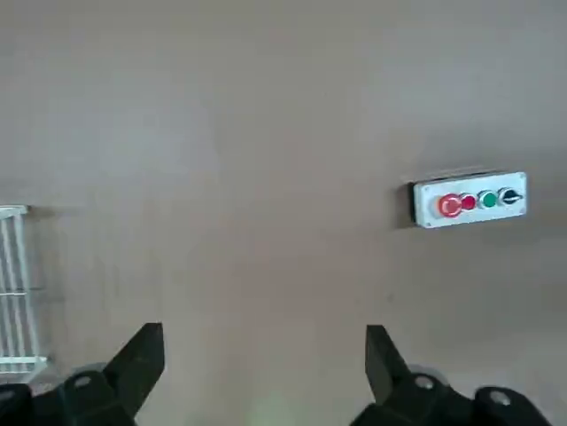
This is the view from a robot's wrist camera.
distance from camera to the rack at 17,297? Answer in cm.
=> about 63.1 cm
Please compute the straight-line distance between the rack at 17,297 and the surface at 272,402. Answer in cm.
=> about 52.4 cm
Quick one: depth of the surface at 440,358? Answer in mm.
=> about 675 mm
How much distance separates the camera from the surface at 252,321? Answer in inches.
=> about 25.8 in
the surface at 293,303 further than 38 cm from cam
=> yes
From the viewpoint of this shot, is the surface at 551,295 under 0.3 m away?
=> no
